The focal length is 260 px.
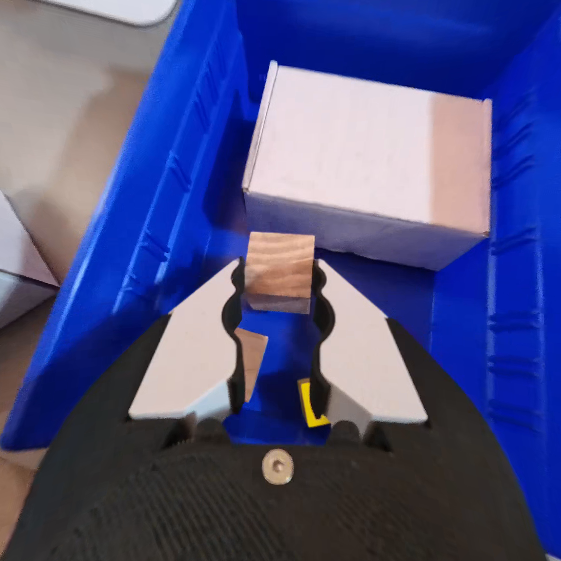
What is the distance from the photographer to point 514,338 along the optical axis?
13.8 centimetres

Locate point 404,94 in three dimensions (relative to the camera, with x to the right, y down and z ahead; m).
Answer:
(0.085, -0.127, 0.186)

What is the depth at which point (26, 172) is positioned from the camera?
225 mm

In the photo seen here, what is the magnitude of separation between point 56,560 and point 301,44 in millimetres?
275

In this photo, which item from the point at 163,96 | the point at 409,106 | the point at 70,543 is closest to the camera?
the point at 70,543

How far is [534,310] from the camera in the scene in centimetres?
13.2

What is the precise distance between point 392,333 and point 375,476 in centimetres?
4.6

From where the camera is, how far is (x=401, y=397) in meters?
0.066

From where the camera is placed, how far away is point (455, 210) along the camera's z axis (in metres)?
0.163

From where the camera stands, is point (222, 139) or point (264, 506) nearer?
point (264, 506)

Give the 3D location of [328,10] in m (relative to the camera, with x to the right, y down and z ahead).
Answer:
(0.032, -0.180, 0.181)

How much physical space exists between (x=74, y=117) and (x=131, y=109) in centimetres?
5.1

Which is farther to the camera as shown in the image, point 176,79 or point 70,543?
point 176,79

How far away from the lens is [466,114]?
183 mm

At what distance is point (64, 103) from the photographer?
0.244 meters

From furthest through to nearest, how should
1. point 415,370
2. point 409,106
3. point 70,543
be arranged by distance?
point 409,106 → point 415,370 → point 70,543

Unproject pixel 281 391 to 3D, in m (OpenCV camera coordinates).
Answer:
(0.001, 0.080, 0.186)

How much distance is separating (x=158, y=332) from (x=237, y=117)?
0.205m

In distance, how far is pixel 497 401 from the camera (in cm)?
13.8

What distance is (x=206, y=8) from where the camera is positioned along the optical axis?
15.4cm

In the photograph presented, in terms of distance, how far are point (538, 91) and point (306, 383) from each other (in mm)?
226

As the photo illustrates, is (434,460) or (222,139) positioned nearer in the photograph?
(434,460)

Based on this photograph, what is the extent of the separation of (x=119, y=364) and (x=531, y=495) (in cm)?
17.5
